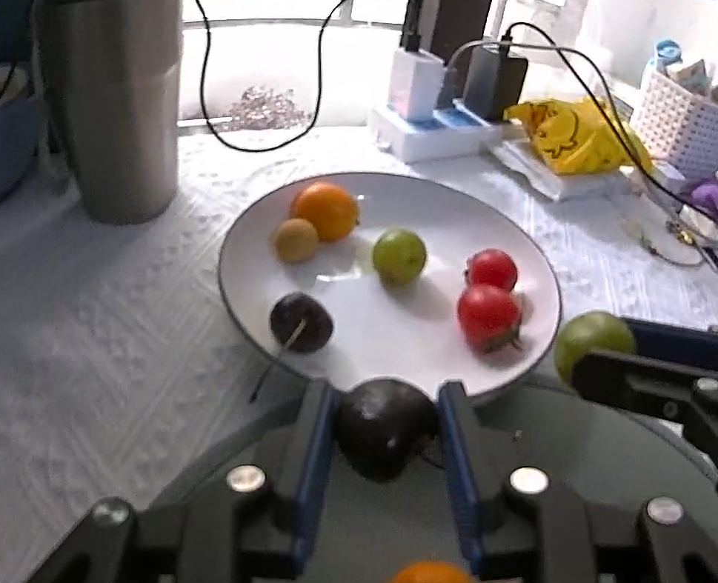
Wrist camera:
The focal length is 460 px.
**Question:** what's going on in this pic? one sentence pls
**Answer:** Two grippers each hold a small round fruit, one dark and one green, near a white plate with more fruit on a cloth-covered table.

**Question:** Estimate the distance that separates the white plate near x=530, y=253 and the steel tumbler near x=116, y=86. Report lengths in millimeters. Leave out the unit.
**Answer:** 252

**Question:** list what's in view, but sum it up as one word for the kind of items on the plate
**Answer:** fruit

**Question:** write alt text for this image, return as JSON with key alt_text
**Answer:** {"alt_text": "A robot gripper holds a dark round fruit in front of a white plate of small fruits on a table with a white cloth, with a second gripper holding a green fruit at the right."}

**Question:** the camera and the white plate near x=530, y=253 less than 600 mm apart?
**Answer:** yes

